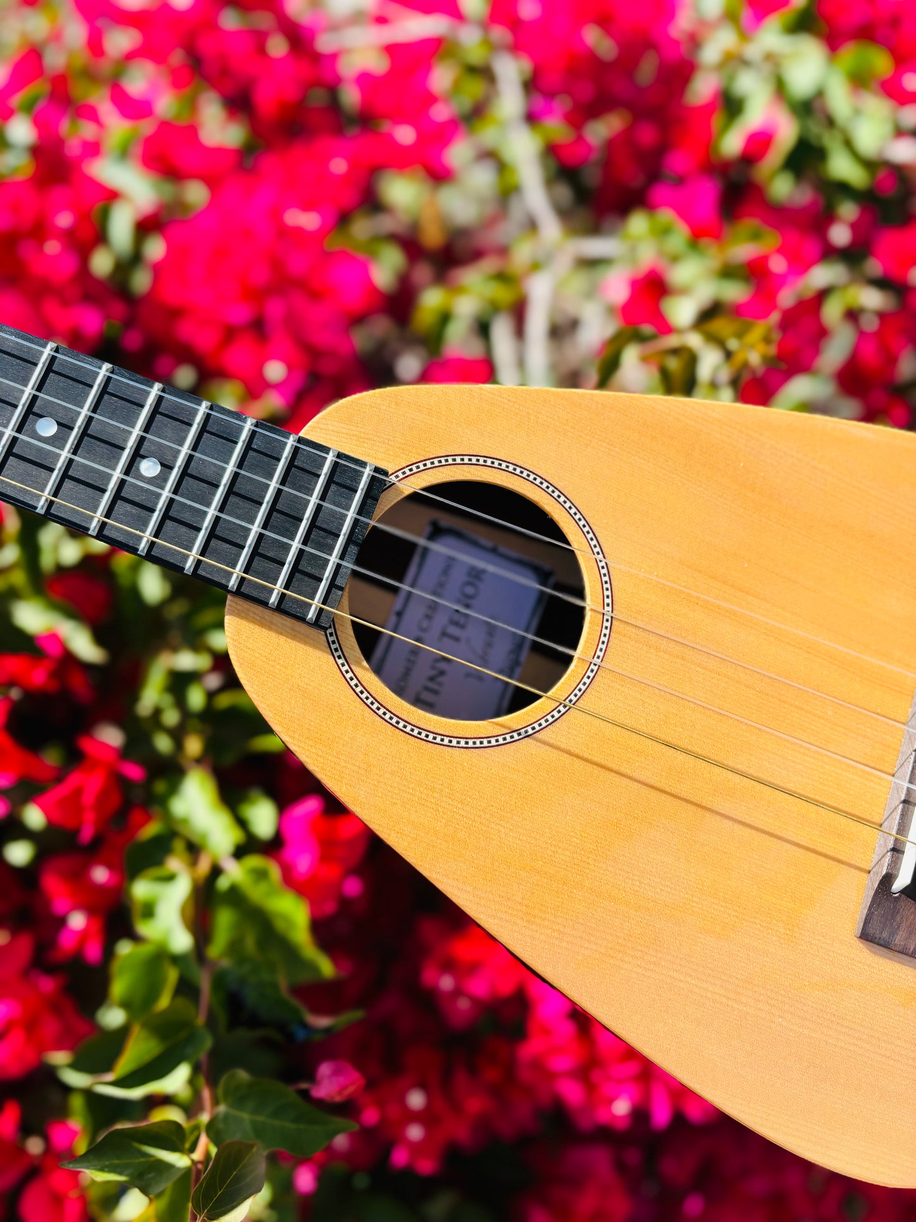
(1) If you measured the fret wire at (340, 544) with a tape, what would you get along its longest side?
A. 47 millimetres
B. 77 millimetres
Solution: A. 47 millimetres
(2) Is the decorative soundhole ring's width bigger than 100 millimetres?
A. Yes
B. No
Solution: B. No
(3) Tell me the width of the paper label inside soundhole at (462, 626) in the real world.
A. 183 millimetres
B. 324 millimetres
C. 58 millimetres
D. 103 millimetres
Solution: C. 58 millimetres
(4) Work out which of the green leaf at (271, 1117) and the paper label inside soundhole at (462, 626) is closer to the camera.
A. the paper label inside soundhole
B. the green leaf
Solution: B. the green leaf
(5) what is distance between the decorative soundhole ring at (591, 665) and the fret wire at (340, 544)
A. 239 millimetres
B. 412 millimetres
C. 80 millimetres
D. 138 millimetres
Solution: C. 80 millimetres
